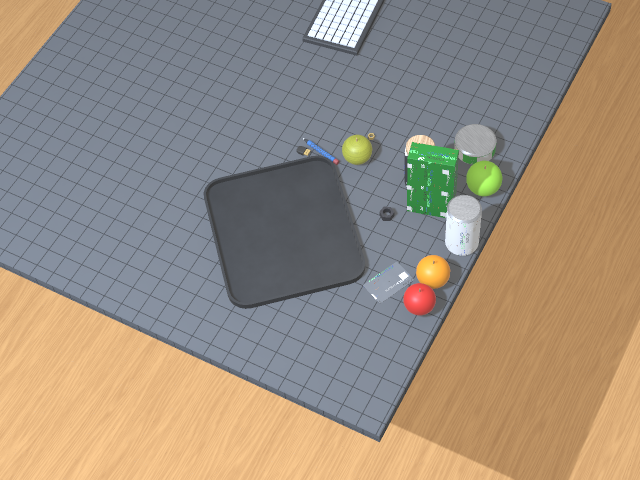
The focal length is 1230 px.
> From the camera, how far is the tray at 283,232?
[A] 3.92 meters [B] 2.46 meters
B
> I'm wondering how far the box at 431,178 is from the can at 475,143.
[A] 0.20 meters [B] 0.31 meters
A
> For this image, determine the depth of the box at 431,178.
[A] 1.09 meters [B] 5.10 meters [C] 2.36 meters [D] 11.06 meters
C
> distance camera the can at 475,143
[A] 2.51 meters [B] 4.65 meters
A
